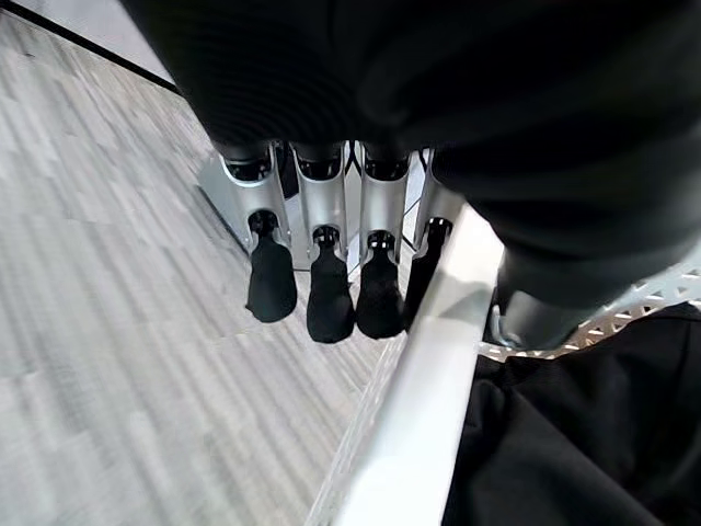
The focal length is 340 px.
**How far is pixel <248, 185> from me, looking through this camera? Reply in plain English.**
The camera sees pixel <248, 185> at a depth of 11.8 centimeters.

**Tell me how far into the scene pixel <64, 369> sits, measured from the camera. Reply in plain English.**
Pixel <64, 369> has a depth from the camera of 69.5 centimeters.

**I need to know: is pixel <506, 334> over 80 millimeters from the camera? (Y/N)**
Y

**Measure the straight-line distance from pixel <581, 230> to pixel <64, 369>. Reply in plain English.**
The straight-line distance between pixel <581, 230> and pixel <64, 369> is 91.7 centimeters.

